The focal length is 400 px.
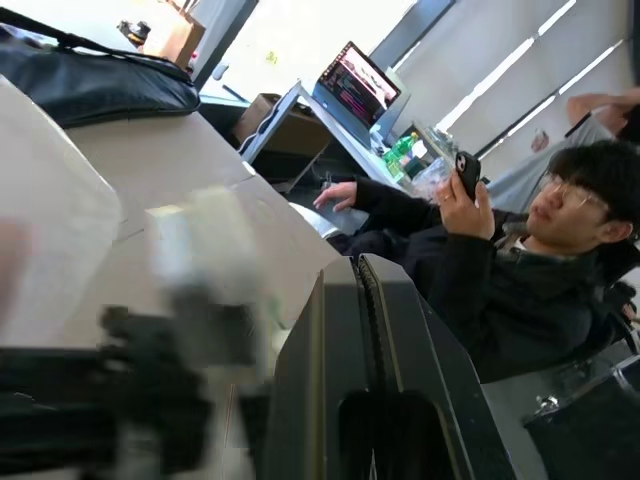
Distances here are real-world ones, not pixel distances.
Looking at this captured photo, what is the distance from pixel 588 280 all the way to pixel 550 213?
15.2 cm

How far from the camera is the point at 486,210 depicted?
69.4 cm

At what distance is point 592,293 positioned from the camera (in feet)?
2.576

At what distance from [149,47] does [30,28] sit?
820 mm

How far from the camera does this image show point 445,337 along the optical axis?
67 millimetres

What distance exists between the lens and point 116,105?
0.476m

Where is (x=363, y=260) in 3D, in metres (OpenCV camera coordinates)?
(0.010, 0.004, 0.093)

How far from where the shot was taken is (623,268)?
80.4 centimetres

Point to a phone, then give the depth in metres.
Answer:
[468, 172], 0.685 metres

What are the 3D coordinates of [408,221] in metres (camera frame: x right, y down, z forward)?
(0.223, -0.055, 0.992)

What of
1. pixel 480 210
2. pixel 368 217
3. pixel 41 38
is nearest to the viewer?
pixel 41 38

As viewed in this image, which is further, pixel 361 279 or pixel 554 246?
pixel 554 246

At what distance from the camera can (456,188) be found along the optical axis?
0.695m

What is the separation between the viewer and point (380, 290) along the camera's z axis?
0.075 m

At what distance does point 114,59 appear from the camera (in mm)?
522

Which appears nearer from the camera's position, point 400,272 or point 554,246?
point 400,272

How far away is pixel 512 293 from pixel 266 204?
1.699 feet

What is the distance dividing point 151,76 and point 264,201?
241mm
